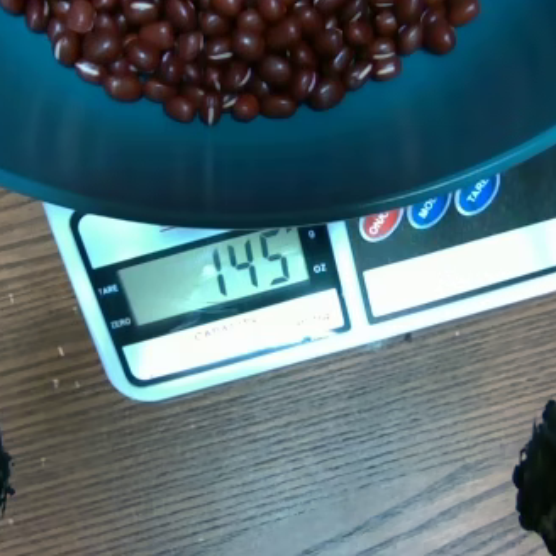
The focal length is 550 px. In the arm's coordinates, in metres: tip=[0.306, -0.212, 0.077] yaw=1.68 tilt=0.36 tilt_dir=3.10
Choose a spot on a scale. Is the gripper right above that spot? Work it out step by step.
Scale: pixel (216, 304)
Going straight down, the gripper lands at: (259, 342)
Gap right in the image ≈ -0.013 m
Gap up in the image ≈ 0.011 m
Image right, in the arm's axes = (cos(yaw), sin(yaw)) = (cos(1.68), sin(1.68)) = (-0.109, 0.994)
Image up, in the arm's axes = (-sin(yaw), cos(yaw)) = (-0.994, -0.109)
Move = gap right × image right + gap up × image up = -0.013 × (-0.109, 0.994) + 0.011 × (-0.994, -0.109) = (-0.010, -0.014) m
Target = tip + move = (0.306, -0.212) + (-0.010, -0.014) = (0.296, -0.226) m
Distance to move = √((-0.010)² + (-0.014)²) = 0.017 m
Lined up (within 0.02 m)? 0.017 < 0.02, so yes
